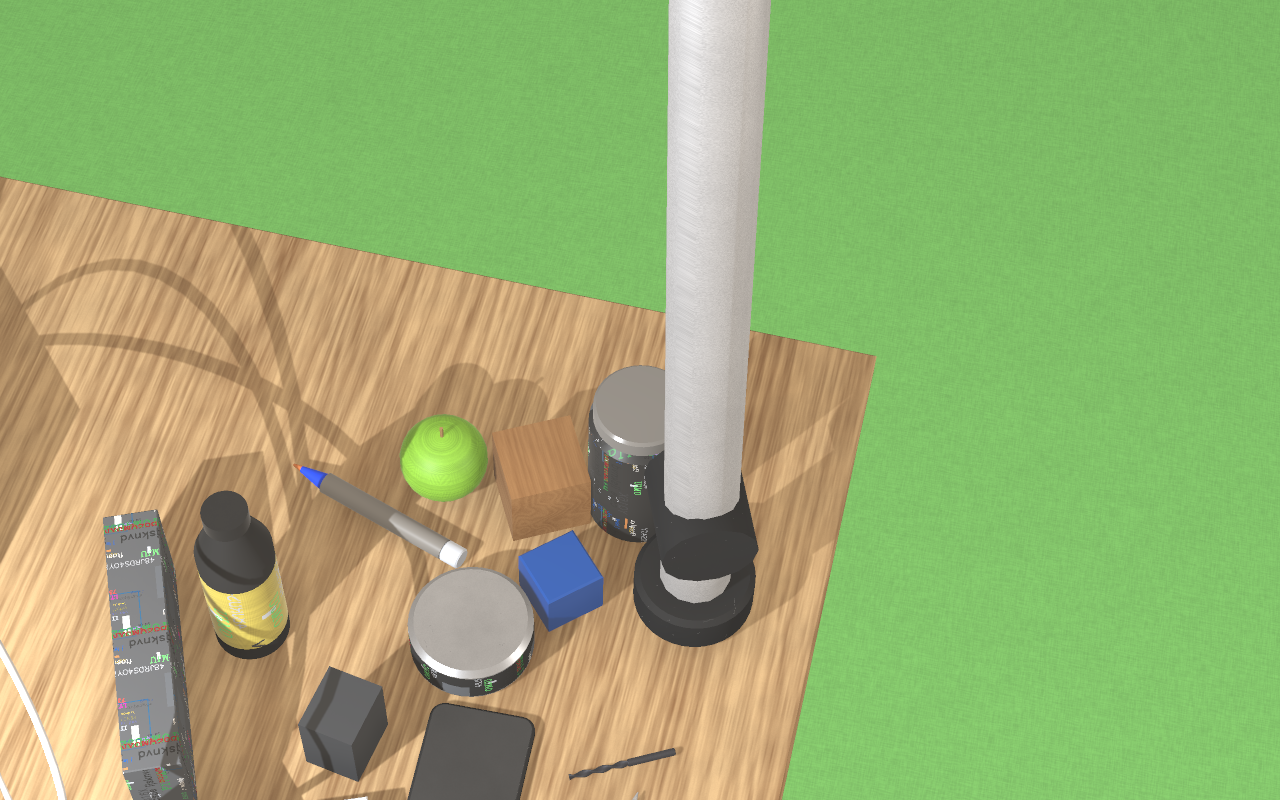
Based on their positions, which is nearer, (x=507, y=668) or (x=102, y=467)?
(x=507, y=668)

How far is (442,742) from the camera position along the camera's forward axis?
4.956ft

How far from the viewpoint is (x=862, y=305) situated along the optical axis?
2.622m

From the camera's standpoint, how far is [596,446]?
152.7 centimetres

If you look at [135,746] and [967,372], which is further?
[967,372]

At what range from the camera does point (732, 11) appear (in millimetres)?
1059

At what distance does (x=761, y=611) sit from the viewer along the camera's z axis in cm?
158.0

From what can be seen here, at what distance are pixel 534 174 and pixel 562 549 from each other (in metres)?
1.221

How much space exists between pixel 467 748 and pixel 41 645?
0.303 m

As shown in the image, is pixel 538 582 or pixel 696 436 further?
pixel 538 582

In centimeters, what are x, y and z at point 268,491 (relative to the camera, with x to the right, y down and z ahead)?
(-26.5, 6.5, 162.3)

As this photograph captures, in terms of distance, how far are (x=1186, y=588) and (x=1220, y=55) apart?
30.44 inches

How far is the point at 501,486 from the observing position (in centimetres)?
160.3

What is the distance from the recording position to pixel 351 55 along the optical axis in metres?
2.812

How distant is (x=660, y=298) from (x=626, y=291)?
4.0cm

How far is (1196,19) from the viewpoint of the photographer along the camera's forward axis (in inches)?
113.47

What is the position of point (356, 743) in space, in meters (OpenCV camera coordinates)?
(-0.182, 0.221, 1.465)
